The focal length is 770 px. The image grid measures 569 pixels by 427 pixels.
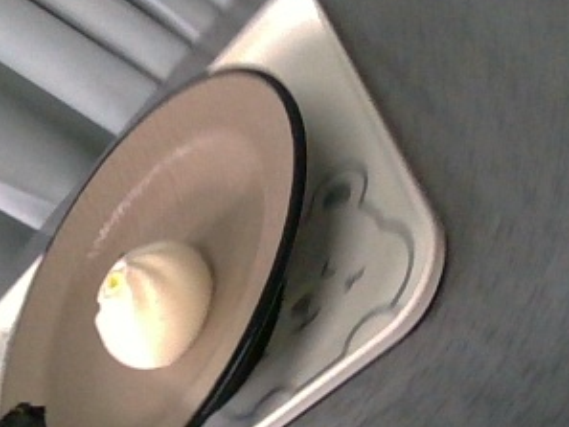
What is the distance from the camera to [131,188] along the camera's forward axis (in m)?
0.418

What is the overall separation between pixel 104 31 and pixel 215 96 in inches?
7.84

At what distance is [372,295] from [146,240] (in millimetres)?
154

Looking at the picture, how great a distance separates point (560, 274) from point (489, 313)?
0.026 m

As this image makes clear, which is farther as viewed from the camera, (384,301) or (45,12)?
(45,12)

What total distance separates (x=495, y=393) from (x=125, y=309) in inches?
6.08

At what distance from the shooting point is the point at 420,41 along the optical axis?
0.365 metres

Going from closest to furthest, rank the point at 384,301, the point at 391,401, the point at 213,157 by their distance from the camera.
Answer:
the point at 391,401
the point at 384,301
the point at 213,157

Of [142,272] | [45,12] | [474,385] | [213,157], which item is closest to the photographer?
[474,385]

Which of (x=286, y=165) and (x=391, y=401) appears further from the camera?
(x=286, y=165)

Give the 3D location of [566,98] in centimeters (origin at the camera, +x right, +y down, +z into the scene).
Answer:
(9.9, -4.0, 27.9)

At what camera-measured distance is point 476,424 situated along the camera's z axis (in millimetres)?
236

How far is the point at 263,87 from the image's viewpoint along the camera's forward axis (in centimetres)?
34.1

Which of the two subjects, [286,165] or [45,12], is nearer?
[286,165]

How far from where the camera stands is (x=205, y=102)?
1.259 ft

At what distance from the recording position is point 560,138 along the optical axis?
272 millimetres

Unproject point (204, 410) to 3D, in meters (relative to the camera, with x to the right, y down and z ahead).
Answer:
(-0.028, 0.069, 0.262)

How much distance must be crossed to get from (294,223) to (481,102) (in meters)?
0.093

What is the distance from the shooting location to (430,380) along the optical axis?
10.13 inches

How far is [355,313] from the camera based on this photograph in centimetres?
29.6

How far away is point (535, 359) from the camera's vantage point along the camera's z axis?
23.3 centimetres

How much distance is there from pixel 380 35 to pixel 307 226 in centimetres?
11.3

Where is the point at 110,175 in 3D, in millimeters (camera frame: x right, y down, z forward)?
(-98, -21, 426)
